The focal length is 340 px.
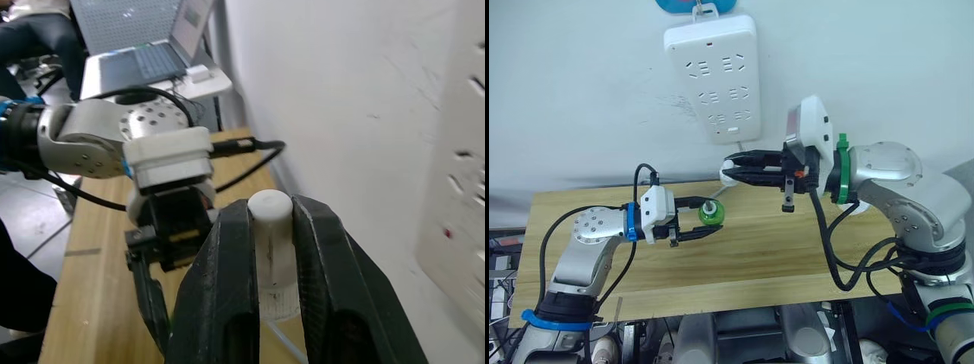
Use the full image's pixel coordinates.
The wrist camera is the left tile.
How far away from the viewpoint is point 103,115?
277 millimetres

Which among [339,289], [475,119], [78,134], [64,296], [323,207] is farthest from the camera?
[64,296]

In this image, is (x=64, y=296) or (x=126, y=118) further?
(x=64, y=296)

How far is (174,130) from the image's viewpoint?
0.833 feet

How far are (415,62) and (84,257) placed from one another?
1.366 feet

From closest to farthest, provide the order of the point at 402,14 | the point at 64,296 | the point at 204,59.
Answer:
the point at 402,14
the point at 64,296
the point at 204,59

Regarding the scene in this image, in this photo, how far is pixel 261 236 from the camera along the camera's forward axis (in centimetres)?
9.9

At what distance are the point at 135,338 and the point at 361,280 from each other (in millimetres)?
340

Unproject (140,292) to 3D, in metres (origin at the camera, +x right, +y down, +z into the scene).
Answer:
(-0.064, 0.070, 0.215)

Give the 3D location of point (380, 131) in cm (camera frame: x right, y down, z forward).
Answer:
(10.2, -3.7, 24.8)

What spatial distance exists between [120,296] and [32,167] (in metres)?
0.175

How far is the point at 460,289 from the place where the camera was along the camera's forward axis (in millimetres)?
156

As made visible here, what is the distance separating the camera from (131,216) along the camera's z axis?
0.251 metres

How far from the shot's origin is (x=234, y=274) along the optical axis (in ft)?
0.219

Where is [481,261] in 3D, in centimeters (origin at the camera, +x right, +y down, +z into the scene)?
(9.9, 3.3, 13.9)

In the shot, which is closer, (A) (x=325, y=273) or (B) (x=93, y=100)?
(A) (x=325, y=273)

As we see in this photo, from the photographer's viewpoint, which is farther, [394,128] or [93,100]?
[93,100]

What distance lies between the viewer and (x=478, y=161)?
128mm

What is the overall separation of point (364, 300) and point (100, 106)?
273 mm

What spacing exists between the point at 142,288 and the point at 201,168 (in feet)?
0.280

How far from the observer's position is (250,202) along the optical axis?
0.101 meters

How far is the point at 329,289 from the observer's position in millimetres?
65

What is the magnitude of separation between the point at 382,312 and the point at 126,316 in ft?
1.176
